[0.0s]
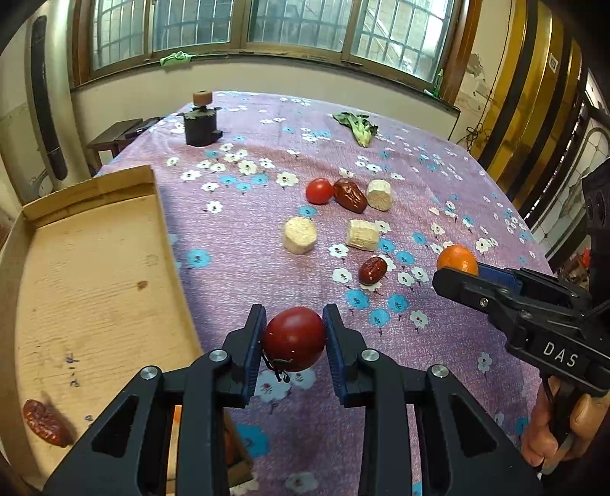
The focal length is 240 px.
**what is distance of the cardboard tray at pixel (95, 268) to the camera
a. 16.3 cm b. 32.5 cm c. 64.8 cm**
a.

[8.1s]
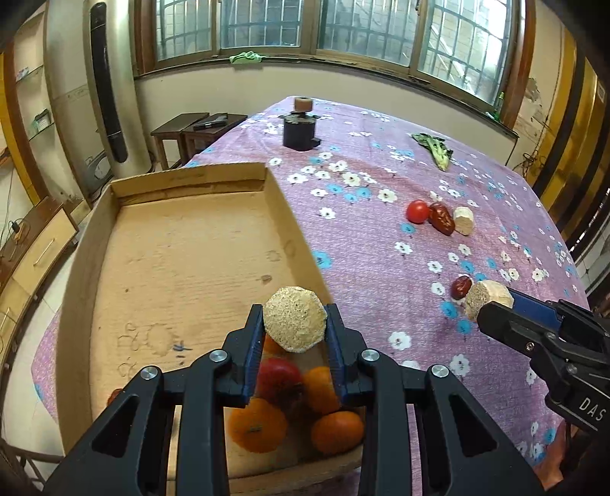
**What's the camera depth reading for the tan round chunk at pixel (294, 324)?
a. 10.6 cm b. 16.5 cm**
a.

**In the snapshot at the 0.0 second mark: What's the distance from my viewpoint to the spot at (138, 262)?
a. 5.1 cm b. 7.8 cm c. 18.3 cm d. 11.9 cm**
c.

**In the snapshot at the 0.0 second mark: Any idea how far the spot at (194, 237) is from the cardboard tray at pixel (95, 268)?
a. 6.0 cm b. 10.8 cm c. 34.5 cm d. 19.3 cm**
b.

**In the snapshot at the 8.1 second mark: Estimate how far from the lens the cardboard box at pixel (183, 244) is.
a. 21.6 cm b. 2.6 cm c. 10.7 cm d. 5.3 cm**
a.

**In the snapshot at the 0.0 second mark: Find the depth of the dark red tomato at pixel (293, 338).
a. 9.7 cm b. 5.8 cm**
a.

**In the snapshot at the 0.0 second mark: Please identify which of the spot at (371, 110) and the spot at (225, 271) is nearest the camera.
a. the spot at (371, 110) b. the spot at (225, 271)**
b.

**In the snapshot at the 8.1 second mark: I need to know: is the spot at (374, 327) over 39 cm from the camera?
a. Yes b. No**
b.

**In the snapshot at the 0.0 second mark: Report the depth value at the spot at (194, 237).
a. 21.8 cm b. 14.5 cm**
a.

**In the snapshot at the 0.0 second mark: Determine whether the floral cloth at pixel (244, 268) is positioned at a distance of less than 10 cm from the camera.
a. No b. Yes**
a.

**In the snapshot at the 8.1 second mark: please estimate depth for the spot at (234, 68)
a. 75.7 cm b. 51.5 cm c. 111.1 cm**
c.

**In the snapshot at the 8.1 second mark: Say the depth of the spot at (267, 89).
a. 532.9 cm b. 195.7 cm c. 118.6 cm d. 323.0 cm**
c.

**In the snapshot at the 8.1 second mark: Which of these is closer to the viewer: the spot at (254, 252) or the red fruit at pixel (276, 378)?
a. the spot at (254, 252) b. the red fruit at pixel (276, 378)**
b.

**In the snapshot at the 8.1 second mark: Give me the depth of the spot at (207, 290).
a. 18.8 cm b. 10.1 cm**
a.

